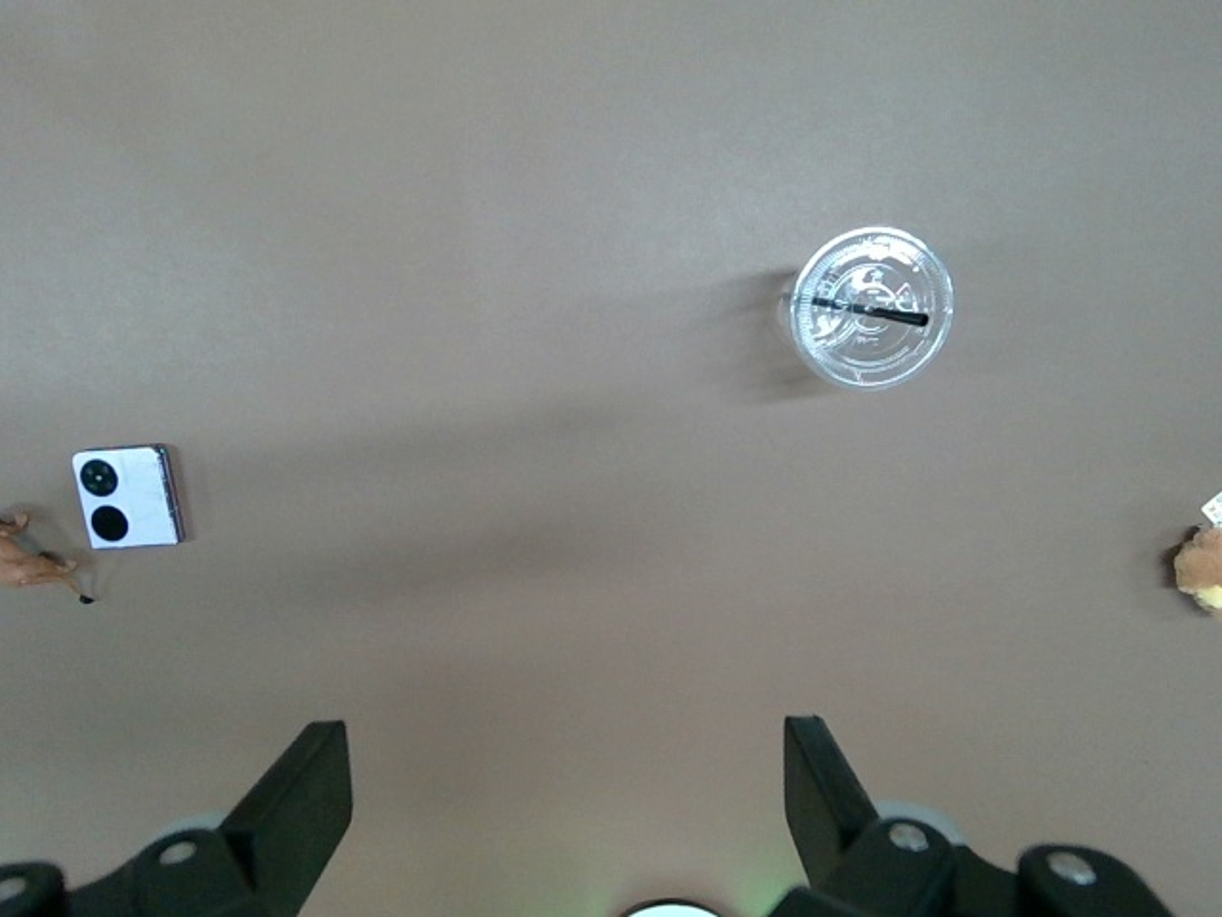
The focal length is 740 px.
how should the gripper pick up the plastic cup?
gently by the sides, without squeezing hard
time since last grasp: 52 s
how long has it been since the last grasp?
52 seconds
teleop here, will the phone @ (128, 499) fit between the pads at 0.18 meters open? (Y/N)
Y
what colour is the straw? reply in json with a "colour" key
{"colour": "black"}
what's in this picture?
a robot gripper is over a plain greyish-brown surface with a clear plastic cup, a phone, and a couple of brown objects partly cut off at the sides.
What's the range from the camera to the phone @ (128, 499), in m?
0.613
